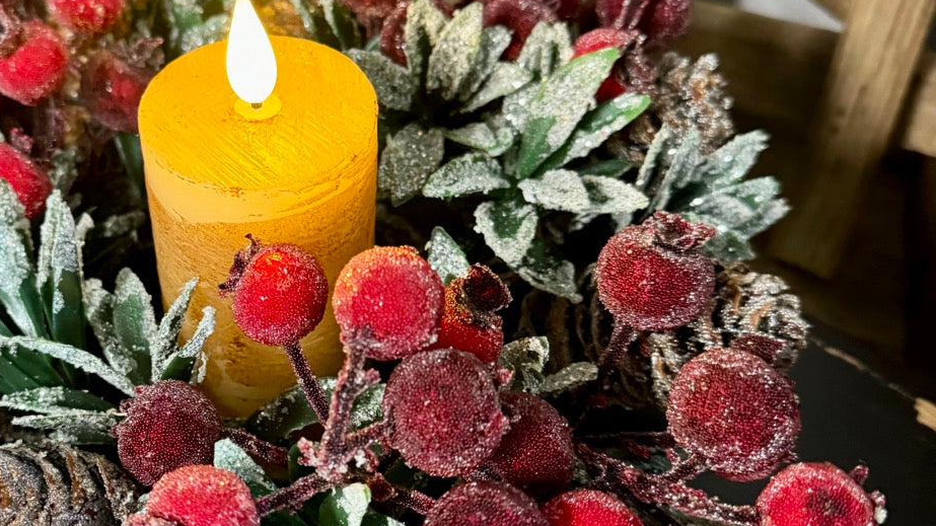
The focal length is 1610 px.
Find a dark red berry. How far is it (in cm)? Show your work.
Position in the image: (734, 412)
Edge pixels: (682, 367), (787, 458)
Apparent size = √((787 − 682)² + (458 − 367)²) = 139 px
Physical size ≈ 3.0 cm
Distance from the camera = focal length × physical size / apparent size = 1610 × 3.0 / 139 = 34.7 cm
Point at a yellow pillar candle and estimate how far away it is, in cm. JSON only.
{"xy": [256, 181], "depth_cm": 37.7}
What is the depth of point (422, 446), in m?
0.34
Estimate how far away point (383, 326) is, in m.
0.34
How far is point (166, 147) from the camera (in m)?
0.39
